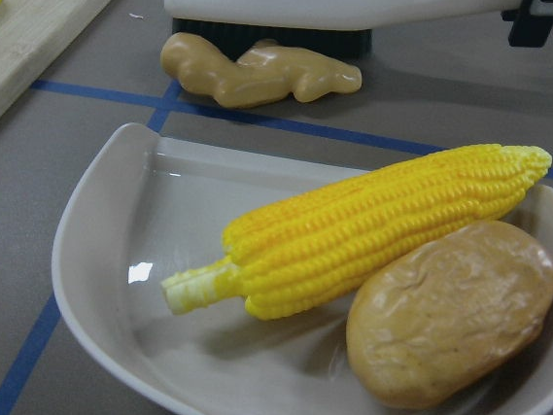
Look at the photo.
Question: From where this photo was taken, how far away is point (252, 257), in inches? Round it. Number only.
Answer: 7

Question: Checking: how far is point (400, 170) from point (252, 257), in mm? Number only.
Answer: 81

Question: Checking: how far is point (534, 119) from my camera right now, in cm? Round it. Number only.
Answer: 30

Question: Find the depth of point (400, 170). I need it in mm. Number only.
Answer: 207

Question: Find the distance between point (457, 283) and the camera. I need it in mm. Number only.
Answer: 167

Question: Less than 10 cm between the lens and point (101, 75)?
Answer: no

